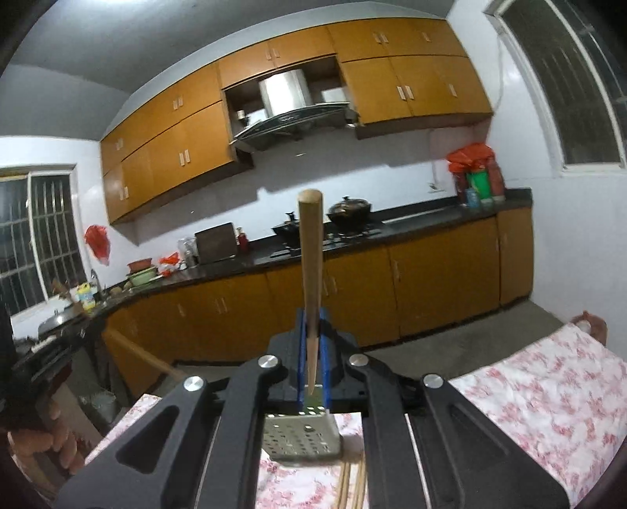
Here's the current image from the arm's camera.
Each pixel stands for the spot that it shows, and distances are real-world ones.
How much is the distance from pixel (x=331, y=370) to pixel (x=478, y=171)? 6.6 ft
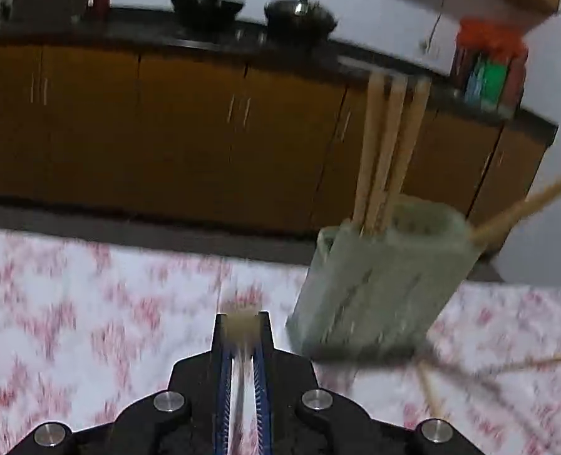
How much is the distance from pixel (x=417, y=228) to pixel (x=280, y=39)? 4.6 ft
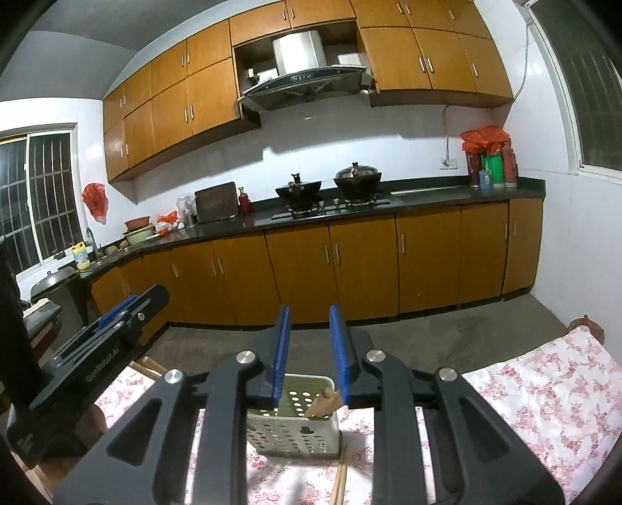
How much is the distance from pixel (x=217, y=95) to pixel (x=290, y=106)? 1.9 ft
